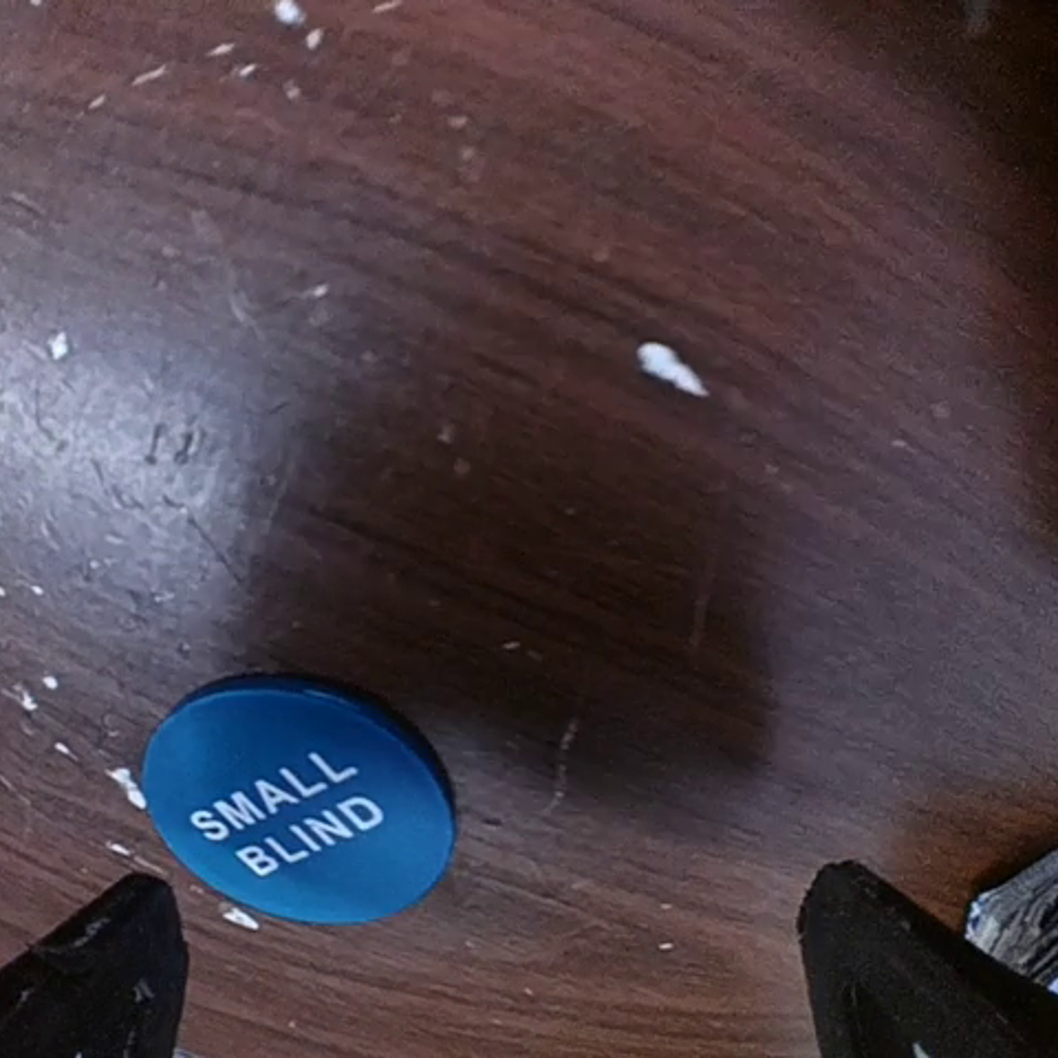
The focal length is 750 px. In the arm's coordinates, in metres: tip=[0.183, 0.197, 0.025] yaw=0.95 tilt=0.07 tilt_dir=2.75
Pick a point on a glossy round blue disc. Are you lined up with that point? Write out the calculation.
Glossy round blue disc: pixel (298, 799)
Where the gripper would land: (496, 835)
Offset right in the picture ≈ -0.030 m
Offset up in the picture ≈ 0.009 m
Picture right, in the arm's axes = (cos(yaw), sin(yaw)) = (cos(0.95), sin(0.95)) = (0.582, 0.813)
Picture up, in the arm's axes = (-sin(yaw), cos(yaw)) = (-0.813, 0.582)
Move = offset right × picture right + offset up × picture up = -0.030 × (0.582, 0.813) + 0.009 × (-0.813, 0.582) = (-0.025, -0.019) m
Goal = tip + move = (0.183, 0.197) + (-0.025, -0.019) = (0.158, 0.178) m
Length of the move = √((-0.025)² + (-0.019)²) = 0.031 m
Lined up (within 0.02 m)? 0.031 ≥ 0.02, so no
